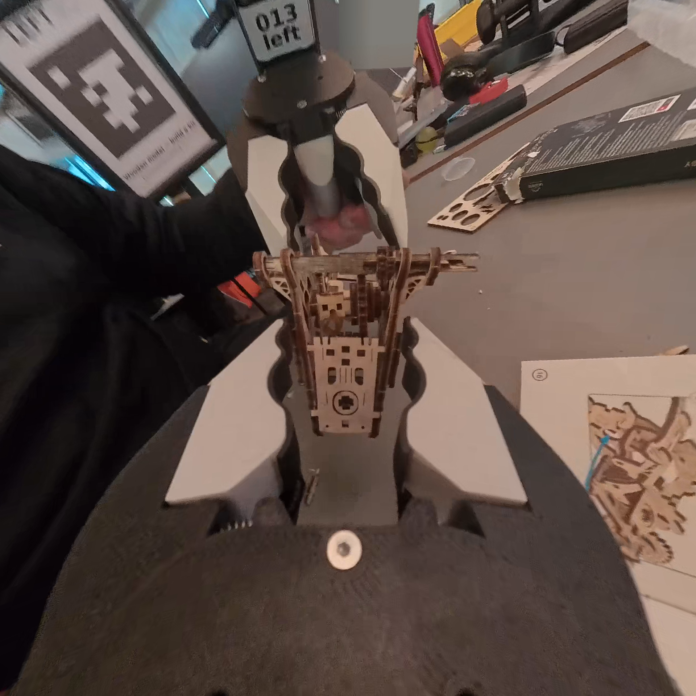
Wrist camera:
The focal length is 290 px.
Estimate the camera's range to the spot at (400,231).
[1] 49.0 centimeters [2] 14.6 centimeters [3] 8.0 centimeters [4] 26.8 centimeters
2
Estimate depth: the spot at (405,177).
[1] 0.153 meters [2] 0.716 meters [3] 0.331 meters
3
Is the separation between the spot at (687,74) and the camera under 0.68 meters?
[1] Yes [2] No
1
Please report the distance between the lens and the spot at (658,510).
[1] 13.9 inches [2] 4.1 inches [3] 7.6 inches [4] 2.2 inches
2
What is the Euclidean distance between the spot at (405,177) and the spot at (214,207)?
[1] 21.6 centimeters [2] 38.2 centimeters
1
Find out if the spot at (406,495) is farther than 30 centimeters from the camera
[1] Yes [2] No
2
